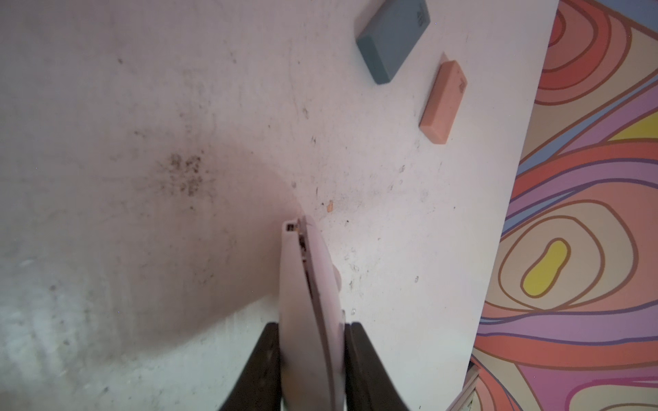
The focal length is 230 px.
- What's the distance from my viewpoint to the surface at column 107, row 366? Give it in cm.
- 8.5 cm.
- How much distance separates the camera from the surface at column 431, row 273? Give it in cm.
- 23.2 cm.
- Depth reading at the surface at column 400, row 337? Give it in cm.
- 22.3 cm.
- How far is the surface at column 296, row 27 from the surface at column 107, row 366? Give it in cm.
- 14.4 cm.
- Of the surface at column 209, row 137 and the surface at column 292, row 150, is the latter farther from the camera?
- Yes.
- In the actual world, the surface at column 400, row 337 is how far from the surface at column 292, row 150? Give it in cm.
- 20.5 cm.
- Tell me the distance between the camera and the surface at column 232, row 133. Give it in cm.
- 9.2 cm.
